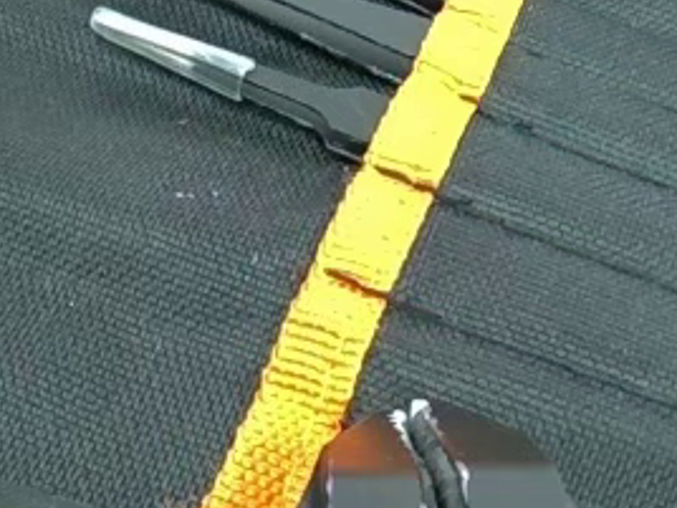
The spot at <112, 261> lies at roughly 11.5cm from the camera.
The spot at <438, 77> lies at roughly 13.3cm from the camera.
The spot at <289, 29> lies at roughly 13.9cm from the camera.
